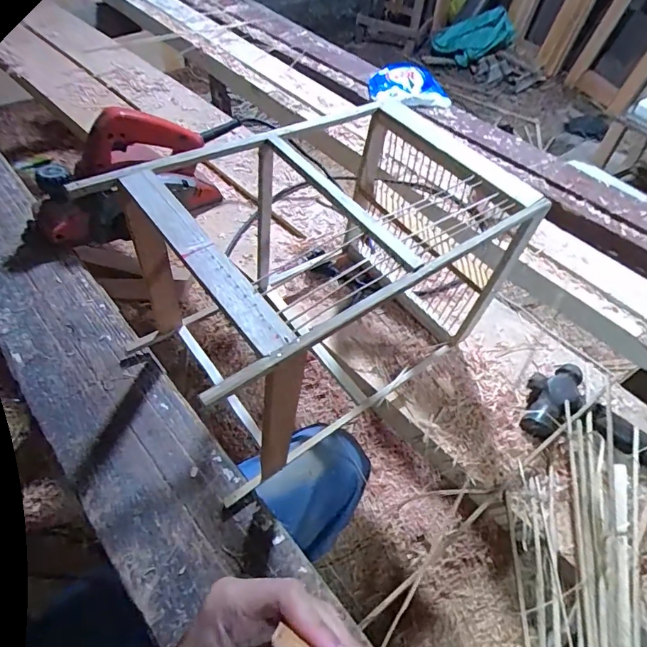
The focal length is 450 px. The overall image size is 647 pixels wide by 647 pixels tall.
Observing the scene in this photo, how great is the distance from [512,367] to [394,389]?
0.550 ft

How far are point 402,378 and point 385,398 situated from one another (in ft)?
0.100

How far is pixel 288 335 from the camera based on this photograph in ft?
0.942

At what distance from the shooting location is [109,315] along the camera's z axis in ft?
1.795

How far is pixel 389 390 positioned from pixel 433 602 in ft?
1.664

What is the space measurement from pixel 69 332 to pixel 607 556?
0.606 m

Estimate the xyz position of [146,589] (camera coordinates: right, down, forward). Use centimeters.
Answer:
(-14.7, 22.1, 37.1)

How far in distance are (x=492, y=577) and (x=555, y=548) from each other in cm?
50.2

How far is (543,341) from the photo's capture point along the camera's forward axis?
23.32 inches

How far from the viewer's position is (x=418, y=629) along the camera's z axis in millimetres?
751

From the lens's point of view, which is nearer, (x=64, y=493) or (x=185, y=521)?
(x=185, y=521)

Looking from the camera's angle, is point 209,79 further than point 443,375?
Yes

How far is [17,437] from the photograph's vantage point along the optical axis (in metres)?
0.948

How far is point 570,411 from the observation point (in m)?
0.500

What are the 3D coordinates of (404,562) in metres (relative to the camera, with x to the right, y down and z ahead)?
(0.147, 0.432, 0.809)

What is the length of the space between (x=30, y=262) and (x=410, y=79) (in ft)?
2.888

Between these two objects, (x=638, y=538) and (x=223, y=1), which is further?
(x=223, y=1)

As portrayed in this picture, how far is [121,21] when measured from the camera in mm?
1172

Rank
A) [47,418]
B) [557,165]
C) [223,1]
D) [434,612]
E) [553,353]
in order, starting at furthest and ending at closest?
[223,1] → [557,165] → [434,612] → [553,353] → [47,418]

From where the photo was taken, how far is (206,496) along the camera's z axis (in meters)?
0.422

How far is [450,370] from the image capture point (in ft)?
1.838

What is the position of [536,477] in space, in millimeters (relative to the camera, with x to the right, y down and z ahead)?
(228, 164, 477)

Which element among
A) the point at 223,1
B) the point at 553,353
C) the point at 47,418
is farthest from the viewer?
the point at 223,1
